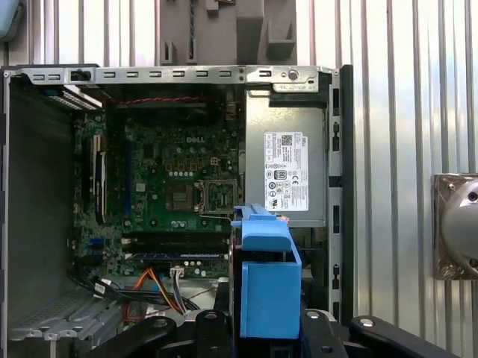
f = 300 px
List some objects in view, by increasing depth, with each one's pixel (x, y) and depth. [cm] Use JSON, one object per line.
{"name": "silver metal device", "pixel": [455, 195], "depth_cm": 42.9}
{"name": "green motherboard", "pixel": [146, 193], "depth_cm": 43.6}

